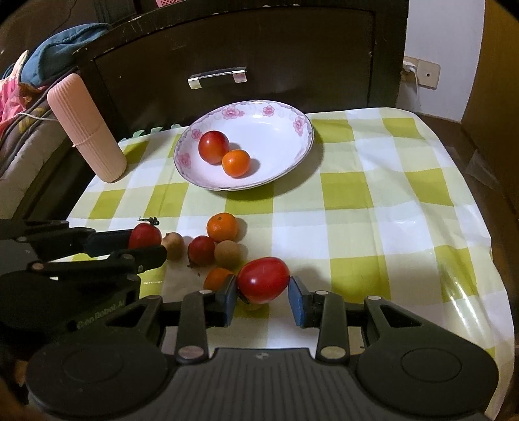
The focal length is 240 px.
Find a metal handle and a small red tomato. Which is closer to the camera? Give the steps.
Metal handle: pixel (217, 77), depth ≈ 30.7 cm
Small red tomato: pixel (201, 250), depth ≈ 23.3 cm
Comparison: 23.3 < 30.7
Closer to the camera: small red tomato
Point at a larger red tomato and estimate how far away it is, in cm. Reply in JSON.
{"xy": [263, 284], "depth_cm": 13.8}
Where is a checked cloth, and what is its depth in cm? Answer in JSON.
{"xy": [373, 227], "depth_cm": 23.7}
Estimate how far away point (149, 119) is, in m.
0.398
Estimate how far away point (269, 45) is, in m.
0.272
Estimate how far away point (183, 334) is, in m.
0.066
